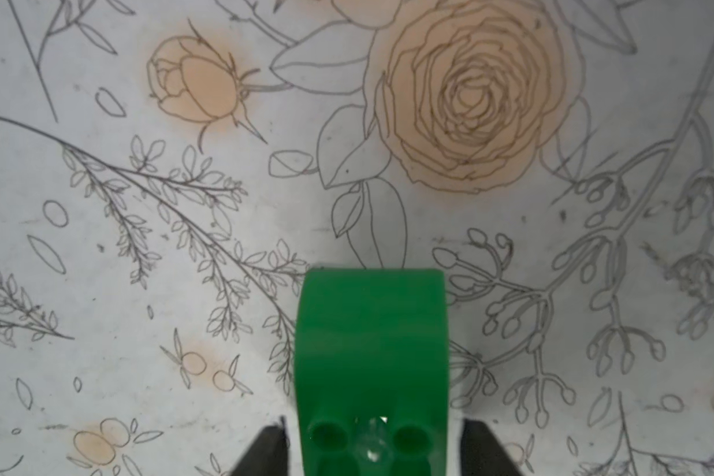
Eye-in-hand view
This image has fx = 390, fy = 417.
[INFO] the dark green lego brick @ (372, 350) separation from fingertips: 3 cm
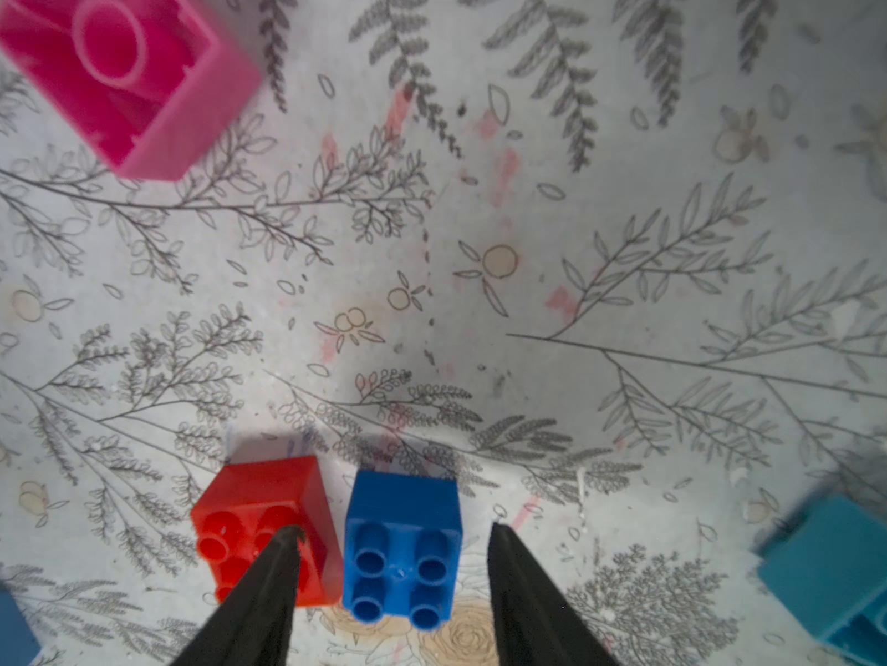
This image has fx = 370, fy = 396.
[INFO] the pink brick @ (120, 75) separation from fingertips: 11 cm
